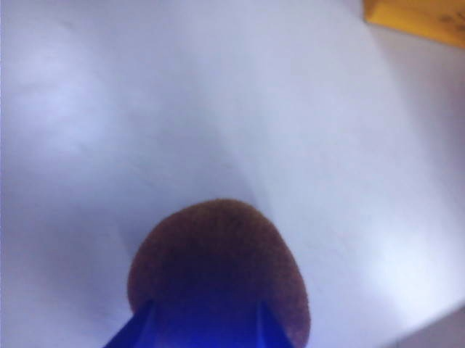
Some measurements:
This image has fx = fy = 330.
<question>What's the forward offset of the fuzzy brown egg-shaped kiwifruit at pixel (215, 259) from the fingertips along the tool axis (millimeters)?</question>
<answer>28 mm</answer>
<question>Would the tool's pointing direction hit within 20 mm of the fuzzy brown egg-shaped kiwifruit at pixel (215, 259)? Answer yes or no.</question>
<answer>yes</answer>
